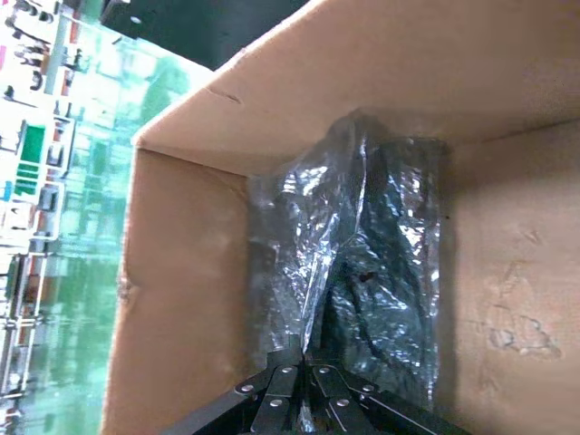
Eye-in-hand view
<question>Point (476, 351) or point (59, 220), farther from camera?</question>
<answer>Seen from the camera, of point (476, 351) and point (59, 220) the further one is point (59, 220).</answer>
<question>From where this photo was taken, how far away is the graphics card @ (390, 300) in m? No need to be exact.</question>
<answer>From the viewpoint of this photo, the graphics card @ (390, 300) is 0.22 m away.</answer>
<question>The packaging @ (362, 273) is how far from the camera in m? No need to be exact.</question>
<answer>Seen from the camera, the packaging @ (362, 273) lies at a depth of 0.23 m.</answer>
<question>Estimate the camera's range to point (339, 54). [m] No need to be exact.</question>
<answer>The depth of point (339, 54) is 0.15 m.</answer>
